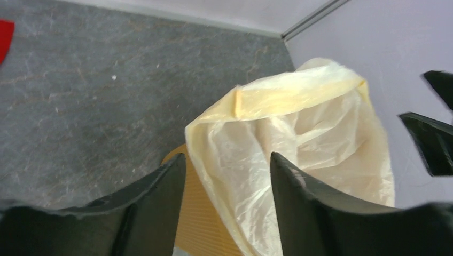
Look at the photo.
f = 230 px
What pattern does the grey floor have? Light speckles
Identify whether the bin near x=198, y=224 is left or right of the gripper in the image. Left
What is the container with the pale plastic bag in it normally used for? It is normally used for collecting rubbish.
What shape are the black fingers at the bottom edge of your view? Long and tapered
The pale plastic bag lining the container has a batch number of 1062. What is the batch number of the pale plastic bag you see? The bag's batch number is 1062.
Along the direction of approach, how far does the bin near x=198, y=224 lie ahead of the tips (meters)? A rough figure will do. 0.02 m
